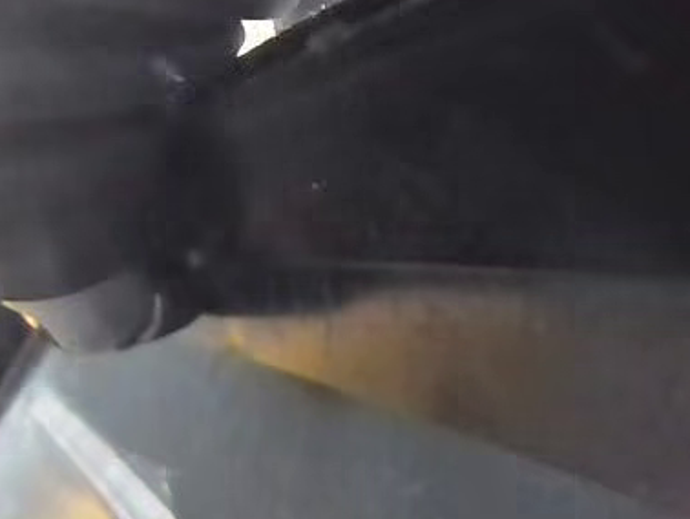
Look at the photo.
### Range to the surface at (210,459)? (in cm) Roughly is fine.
8

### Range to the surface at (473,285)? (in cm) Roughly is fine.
6

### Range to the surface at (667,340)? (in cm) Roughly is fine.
5

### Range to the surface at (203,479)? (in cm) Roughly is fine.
8

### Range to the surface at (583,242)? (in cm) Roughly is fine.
5

